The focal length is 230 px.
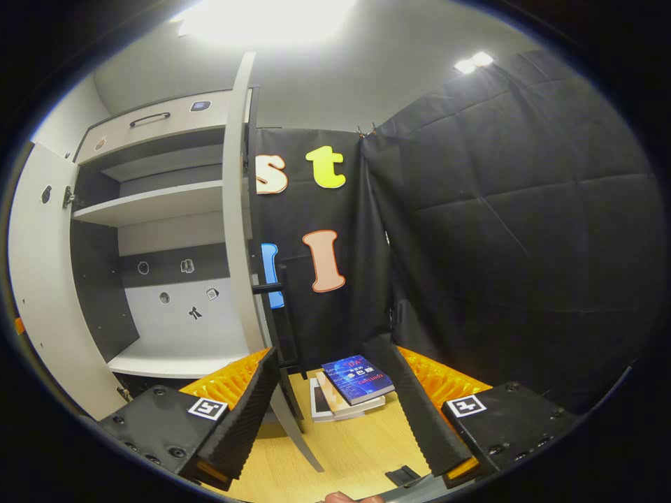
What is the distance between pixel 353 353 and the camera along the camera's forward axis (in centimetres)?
104.4

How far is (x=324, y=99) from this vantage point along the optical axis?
1071 millimetres

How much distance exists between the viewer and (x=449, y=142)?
2.092 feet

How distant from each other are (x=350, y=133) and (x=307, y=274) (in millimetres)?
949

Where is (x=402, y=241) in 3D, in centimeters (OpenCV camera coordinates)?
(29.4, -5.1, 95.2)

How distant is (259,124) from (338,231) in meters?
0.792

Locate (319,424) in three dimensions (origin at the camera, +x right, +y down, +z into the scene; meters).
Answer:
(-0.046, 0.596, 0.486)

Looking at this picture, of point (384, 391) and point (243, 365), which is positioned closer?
point (243, 365)

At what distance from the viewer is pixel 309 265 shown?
97.9 centimetres

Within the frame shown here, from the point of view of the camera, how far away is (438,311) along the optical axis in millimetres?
795

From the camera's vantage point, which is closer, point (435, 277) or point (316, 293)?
point (435, 277)

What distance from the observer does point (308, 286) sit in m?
0.967

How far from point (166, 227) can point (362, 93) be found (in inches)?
54.52

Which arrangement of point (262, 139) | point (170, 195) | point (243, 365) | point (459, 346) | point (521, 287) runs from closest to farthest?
point (243, 365) < point (170, 195) < point (521, 287) < point (459, 346) < point (262, 139)

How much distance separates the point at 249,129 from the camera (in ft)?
1.220

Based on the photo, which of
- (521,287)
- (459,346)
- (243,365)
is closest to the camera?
(243,365)

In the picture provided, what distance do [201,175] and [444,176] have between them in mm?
785

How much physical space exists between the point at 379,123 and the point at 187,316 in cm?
145.9

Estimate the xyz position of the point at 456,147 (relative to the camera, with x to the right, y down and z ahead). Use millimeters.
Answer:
(418, -414, 617)

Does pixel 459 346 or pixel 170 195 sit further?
pixel 459 346

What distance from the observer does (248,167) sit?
1.211ft

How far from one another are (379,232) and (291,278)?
1.555 feet

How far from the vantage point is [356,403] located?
504 millimetres
